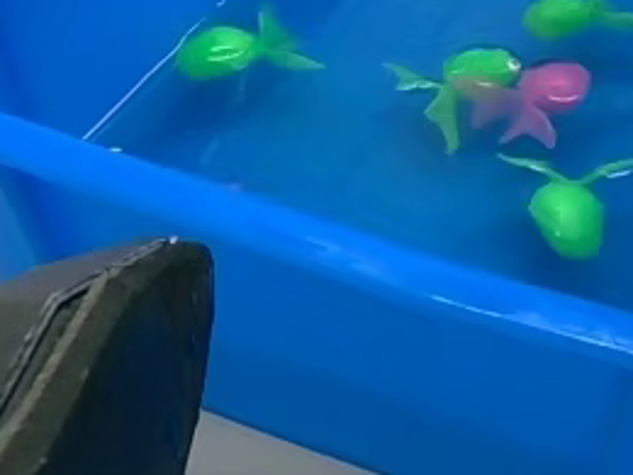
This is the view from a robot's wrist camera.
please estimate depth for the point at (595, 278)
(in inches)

9.5 inches

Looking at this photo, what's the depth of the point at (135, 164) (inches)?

6.9 inches

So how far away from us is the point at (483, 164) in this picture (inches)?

10.6 inches

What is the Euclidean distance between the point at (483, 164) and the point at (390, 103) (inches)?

1.5 inches

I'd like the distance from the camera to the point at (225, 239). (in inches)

6.6 inches

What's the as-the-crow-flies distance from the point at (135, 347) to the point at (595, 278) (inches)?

7.3 inches

